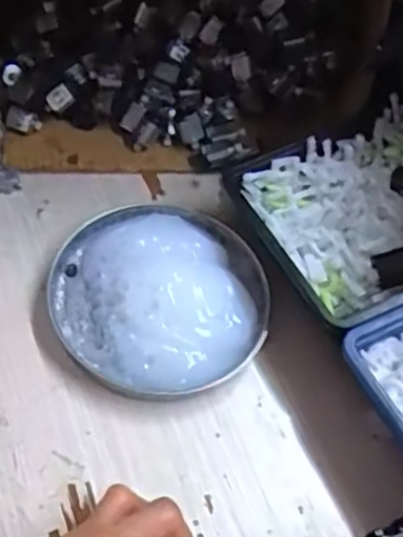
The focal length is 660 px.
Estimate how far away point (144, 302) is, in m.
0.428
